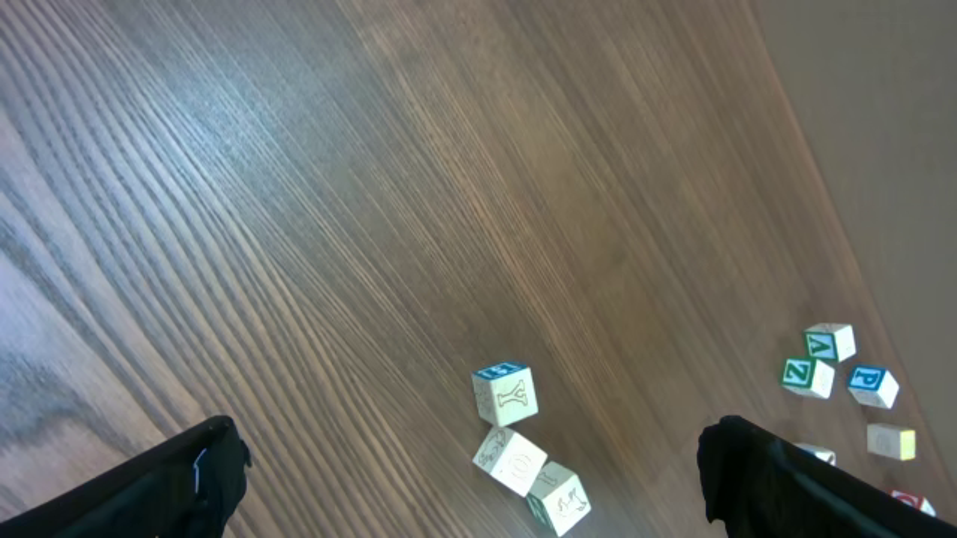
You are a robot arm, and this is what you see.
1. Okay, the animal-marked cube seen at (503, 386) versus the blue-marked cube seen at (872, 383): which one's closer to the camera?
The animal-marked cube, by the look of it.
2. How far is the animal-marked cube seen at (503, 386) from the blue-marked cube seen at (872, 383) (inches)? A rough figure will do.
About 17 inches, straight-line.
